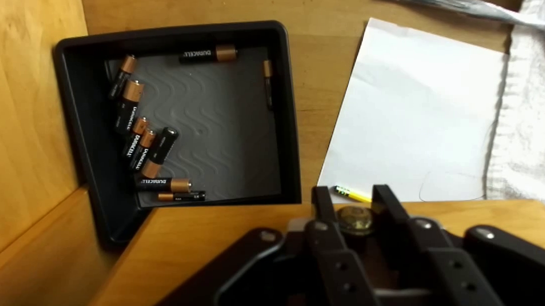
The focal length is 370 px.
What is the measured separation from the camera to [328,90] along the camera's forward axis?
32.9 cm

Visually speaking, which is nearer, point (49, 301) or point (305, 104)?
point (49, 301)

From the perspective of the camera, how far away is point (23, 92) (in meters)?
0.247

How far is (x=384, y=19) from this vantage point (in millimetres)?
305

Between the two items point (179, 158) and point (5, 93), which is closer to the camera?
point (5, 93)

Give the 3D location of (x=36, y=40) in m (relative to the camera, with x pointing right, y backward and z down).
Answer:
(-0.159, -0.259, -0.076)

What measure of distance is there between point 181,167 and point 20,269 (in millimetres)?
143

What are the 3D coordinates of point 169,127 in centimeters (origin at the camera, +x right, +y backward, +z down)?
(-9.1, -33.0, -2.2)

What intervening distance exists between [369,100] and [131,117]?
0.209m

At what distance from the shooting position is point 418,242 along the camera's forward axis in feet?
0.371

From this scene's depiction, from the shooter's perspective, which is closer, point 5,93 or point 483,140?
point 5,93

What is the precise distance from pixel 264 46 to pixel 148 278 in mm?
217

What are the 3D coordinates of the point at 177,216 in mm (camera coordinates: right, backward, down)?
(-47, -182, 32)

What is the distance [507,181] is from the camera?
1.146 ft

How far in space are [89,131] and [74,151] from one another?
0.023m

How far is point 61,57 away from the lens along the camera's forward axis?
272 millimetres

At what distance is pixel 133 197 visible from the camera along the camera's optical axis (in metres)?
0.345

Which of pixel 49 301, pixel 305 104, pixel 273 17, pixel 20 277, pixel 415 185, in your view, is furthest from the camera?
pixel 415 185

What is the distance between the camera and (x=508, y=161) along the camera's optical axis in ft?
1.126

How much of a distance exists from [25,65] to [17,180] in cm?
7.5

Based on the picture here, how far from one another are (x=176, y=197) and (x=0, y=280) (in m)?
0.147

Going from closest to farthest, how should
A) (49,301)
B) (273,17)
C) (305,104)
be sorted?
1. (49,301)
2. (273,17)
3. (305,104)

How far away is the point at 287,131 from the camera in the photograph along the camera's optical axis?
0.993 ft
